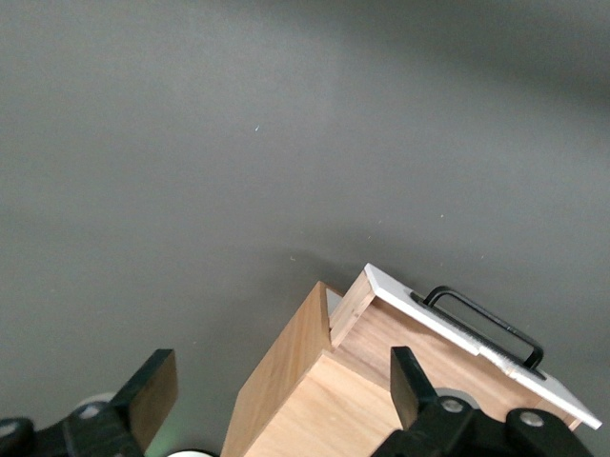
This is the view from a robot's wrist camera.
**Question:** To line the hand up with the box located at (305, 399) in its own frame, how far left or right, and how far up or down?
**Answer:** right 0.7 centimeters; down 14.2 centimeters

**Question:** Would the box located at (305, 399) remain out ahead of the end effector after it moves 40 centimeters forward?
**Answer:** no

